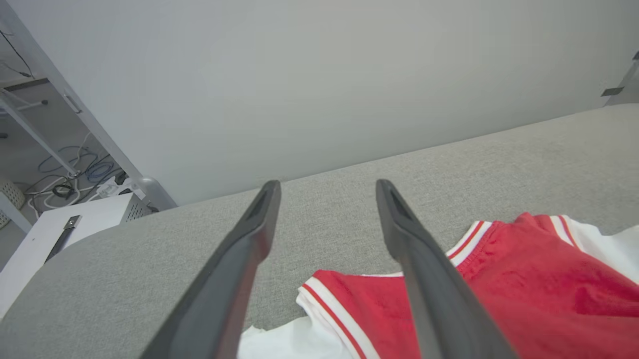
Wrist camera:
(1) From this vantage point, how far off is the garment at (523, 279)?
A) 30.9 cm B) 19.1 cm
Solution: B
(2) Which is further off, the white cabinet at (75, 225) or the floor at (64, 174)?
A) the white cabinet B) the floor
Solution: B
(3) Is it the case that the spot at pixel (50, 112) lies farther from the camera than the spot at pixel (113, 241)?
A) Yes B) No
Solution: A
